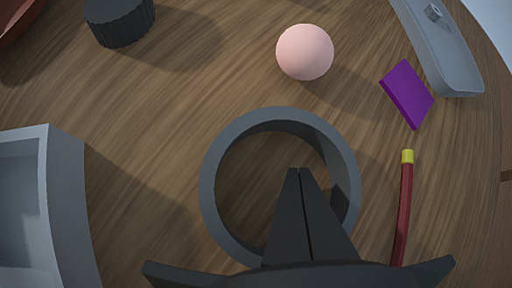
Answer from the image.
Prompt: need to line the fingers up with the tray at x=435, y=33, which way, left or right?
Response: right

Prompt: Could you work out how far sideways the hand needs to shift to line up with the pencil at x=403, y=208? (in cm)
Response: 8.6 cm right

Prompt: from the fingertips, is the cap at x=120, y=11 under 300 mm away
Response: yes

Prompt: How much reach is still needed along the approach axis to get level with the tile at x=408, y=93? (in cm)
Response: about 8.1 cm

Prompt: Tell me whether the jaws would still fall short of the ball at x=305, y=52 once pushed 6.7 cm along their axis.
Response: no

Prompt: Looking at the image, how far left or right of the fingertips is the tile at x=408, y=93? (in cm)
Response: 11.1 cm right

